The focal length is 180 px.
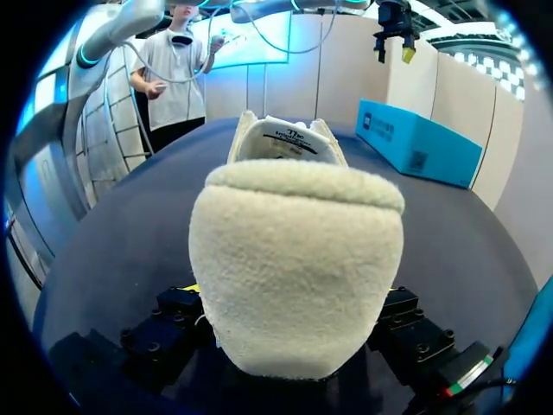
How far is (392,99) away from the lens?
46.83 inches

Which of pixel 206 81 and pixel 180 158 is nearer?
pixel 180 158

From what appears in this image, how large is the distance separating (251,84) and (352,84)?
3.187 feet

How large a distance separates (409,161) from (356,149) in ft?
0.525

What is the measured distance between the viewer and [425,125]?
266mm

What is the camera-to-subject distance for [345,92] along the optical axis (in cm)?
139.3

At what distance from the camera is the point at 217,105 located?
1528 mm

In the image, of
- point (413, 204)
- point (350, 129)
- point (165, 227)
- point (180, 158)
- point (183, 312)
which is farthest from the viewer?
point (350, 129)

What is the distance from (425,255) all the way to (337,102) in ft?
5.807

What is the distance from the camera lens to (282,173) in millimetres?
46

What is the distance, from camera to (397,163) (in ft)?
1.156

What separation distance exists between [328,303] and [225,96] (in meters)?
1.978

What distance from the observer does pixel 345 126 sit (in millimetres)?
718

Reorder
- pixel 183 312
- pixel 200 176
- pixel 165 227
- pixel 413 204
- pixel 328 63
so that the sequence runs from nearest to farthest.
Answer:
pixel 183 312
pixel 165 227
pixel 413 204
pixel 200 176
pixel 328 63

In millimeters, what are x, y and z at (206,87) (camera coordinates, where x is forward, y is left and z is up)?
(1361, 820, 1244)

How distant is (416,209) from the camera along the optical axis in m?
0.238

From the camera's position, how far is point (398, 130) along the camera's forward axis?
0.333 m

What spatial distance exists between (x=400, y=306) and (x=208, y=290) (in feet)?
0.271

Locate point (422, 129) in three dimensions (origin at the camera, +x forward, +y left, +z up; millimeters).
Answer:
(272, -280, 174)

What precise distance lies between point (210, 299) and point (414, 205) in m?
0.307

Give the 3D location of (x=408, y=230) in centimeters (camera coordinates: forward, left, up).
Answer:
(19.9, -15.6, -2.3)

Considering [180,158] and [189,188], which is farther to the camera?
[180,158]
